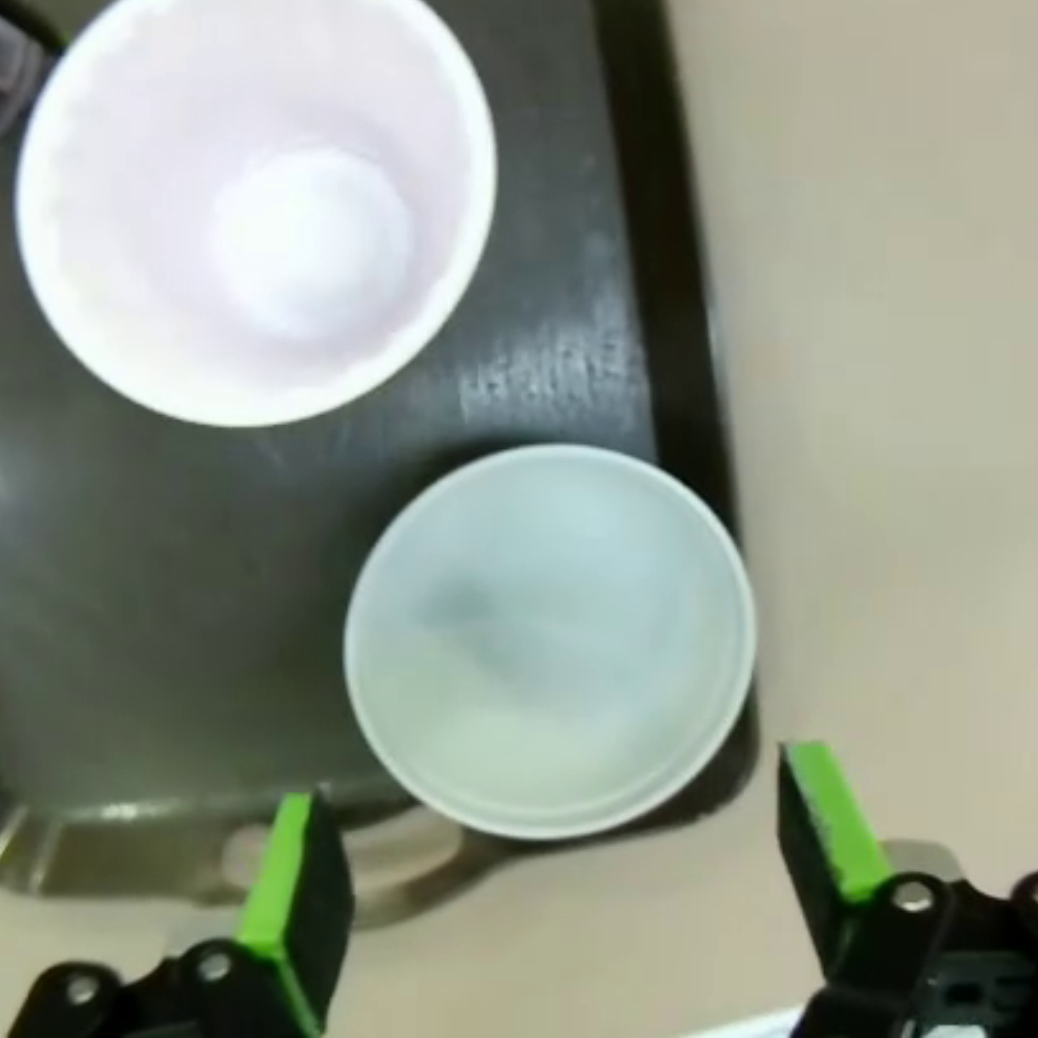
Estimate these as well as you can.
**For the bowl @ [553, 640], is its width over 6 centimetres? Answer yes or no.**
Yes

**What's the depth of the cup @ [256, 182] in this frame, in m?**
Its depth is about 0.275 metres.

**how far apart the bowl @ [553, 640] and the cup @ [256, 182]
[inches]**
6.9 inches

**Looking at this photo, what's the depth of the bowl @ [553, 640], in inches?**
Roughly 11.9 inches.

